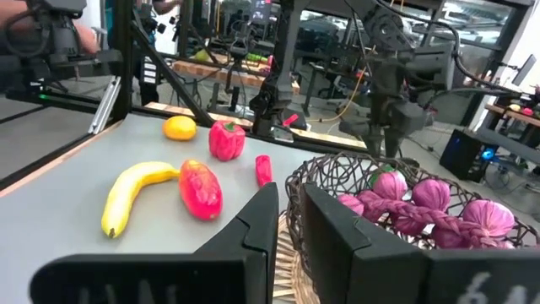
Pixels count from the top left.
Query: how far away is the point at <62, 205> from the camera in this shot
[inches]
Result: 14.6 in
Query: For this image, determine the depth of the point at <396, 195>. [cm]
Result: 40.3 cm
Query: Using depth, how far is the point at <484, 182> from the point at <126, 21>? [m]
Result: 3.740 m
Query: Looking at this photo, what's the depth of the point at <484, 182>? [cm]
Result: 305.3 cm
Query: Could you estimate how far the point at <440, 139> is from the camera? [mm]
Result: 4227 mm
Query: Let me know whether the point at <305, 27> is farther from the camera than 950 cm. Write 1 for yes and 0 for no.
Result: 0
